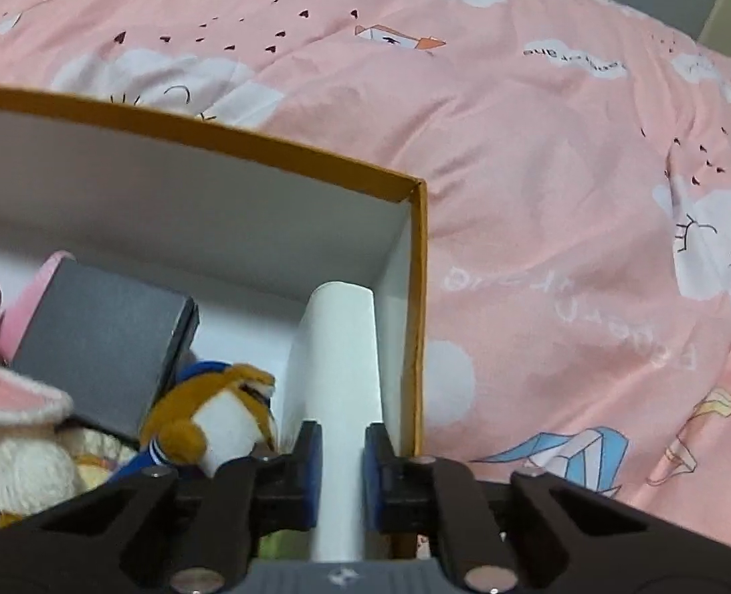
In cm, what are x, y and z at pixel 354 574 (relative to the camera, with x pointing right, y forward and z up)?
(-0.1, 5.7, -3.5)

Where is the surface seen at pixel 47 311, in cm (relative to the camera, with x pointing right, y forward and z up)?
(-14.6, 19.8, -0.5)

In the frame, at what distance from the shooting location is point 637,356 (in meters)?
0.25

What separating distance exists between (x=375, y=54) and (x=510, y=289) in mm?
259

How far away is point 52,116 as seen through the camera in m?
0.21

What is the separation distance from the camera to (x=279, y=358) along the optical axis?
0.27 m

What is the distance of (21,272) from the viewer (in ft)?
0.86

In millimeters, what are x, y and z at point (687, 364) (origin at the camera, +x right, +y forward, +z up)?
(179, 235, -35)

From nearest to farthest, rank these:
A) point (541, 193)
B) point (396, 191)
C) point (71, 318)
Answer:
point (71, 318) → point (396, 191) → point (541, 193)

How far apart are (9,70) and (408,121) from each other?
1.245 ft

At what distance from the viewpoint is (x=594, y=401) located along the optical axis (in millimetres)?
233

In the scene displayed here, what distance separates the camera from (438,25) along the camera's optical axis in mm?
557

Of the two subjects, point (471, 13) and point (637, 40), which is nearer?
point (471, 13)

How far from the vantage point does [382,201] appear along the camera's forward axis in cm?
24.1

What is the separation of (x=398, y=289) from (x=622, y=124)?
416 millimetres

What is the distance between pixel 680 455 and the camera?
20.2 cm

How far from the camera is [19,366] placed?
18.0 centimetres

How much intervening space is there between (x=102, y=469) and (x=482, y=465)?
16.2 cm

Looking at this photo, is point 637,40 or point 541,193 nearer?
point 541,193

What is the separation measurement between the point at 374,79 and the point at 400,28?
212mm

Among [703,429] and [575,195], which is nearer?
[703,429]

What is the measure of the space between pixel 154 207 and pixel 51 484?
162 mm

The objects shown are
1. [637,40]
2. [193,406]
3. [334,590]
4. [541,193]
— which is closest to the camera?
[334,590]
